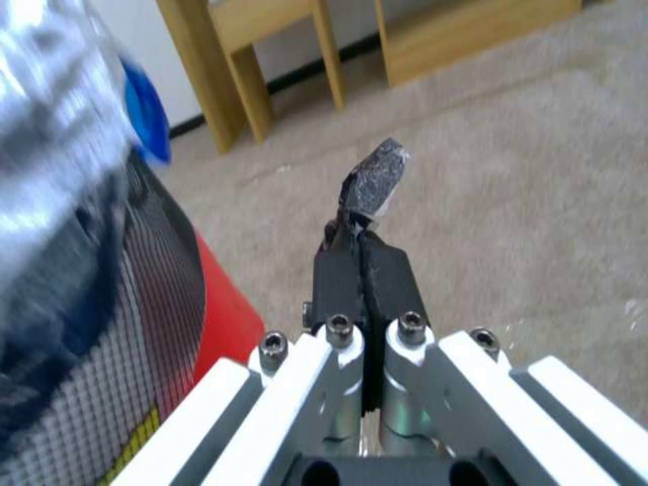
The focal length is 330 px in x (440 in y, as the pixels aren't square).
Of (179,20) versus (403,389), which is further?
(179,20)

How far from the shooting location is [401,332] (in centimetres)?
8.9

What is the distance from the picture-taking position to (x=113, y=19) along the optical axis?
5.147 ft

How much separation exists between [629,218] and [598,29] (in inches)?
23.11

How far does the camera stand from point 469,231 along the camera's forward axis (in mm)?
532

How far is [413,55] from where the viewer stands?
1008 mm

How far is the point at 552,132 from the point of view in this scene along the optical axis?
0.619m

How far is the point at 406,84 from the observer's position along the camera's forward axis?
3.323 feet

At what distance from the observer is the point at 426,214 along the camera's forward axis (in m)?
0.594

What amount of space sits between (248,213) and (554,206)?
2.129ft

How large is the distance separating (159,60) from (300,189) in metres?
1.257

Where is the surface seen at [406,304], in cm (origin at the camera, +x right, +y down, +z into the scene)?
(2.5, 1.4, 9.9)

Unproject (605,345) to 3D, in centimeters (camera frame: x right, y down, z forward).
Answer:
(30.7, 8.3, 35.7)

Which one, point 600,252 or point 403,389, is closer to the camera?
point 403,389

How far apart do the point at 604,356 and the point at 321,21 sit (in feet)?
3.134

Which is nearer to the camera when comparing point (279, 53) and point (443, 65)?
point (443, 65)

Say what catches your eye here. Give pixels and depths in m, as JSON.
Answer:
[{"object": "black scrap", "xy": [375, 181], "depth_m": 0.129}]

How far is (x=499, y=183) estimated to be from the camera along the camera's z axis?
57.8 centimetres
